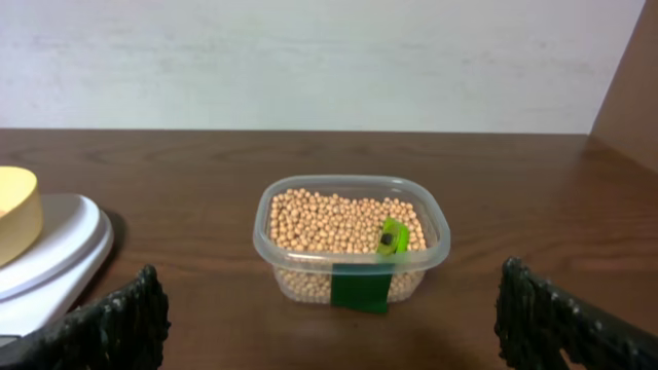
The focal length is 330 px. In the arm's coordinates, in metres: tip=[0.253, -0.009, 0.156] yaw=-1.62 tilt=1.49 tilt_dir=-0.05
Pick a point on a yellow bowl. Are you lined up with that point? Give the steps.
Yellow bowl: pixel (22, 211)
Spot straight below the gripper: below the picture
Gap right in the picture ≈ -0.244 m
Gap up in the picture ≈ 0.153 m
Picture right, in the arm's axes = (cos(yaw), sin(yaw)) = (cos(-1.62), sin(-1.62)) = (-0.049, -0.999)
Picture up, in the arm's axes = (-sin(yaw), cos(yaw)) = (0.999, -0.049)
Move = gap right · picture right + gap up · picture up = -0.244 · (-0.049, -0.999) + 0.153 · (0.999, -0.049) = (0.165, 0.236) m
New position = tip + move = (0.253, -0.009) + (0.165, 0.236) = (0.418, 0.227) m
Distance to move = √(0.165² + 0.236²) = 0.288 m
Lined up (within 0.02 m)? 0.288 ≥ 0.02, so no
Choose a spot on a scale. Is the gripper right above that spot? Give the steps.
Scale: pixel (46, 276)
Spot straight below the gripper: below the picture
Gap right in the picture ≈ -0.226 m
Gap up in the picture ≈ 0.129 m
Picture right, in the arm's axes = (cos(yaw), sin(yaw)) = (cos(-1.62), sin(-1.62)) = (-0.049, -0.999)
Picture up, in the arm's axes = (-sin(yaw), cos(yaw)) = (0.999, -0.049)
Move = gap right · picture right + gap up · picture up = -0.226 · (-0.049, -0.999) + 0.129 · (0.999, -0.049) = (0.140, 0.219) m
New position = tip + move = (0.253, -0.009) + (0.140, 0.219) = (0.393, 0.210) m
Distance to move = √(0.140² + 0.219²) = 0.260 m
Lined up (within 0.02 m)? 0.260 ≥ 0.02, so no
